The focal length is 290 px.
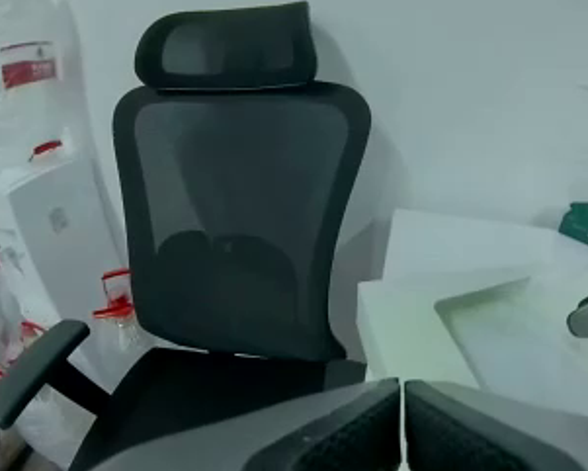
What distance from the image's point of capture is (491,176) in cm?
51.8

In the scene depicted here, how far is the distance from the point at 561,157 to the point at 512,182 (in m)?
0.126

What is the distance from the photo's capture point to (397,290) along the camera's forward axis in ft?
0.923

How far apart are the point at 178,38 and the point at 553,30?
719 millimetres

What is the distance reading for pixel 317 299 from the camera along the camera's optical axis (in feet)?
1.934

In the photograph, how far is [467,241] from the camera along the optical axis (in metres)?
0.460

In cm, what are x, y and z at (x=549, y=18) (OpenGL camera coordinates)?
(43.8, 42.4, -33.2)

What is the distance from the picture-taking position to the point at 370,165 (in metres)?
0.606

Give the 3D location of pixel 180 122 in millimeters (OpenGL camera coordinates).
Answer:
(-229, 215, -579)

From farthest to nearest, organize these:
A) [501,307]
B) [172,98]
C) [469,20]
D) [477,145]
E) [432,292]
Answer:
[172,98], [477,145], [469,20], [501,307], [432,292]

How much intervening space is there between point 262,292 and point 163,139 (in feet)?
1.187

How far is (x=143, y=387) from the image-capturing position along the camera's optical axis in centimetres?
63.4

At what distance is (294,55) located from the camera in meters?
0.466

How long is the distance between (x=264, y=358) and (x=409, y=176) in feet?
1.737

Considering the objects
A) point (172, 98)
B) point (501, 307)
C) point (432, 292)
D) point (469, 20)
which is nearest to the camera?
point (432, 292)

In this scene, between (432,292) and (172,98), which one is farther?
(172,98)

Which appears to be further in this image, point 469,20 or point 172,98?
point 172,98

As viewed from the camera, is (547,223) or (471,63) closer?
(471,63)

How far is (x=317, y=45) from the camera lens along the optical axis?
1.739 ft

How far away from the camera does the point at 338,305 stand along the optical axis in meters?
0.796

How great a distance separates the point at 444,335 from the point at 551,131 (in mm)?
534

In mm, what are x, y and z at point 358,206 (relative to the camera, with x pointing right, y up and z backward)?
(142, 67, -657)

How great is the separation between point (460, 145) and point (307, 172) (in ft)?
1.032
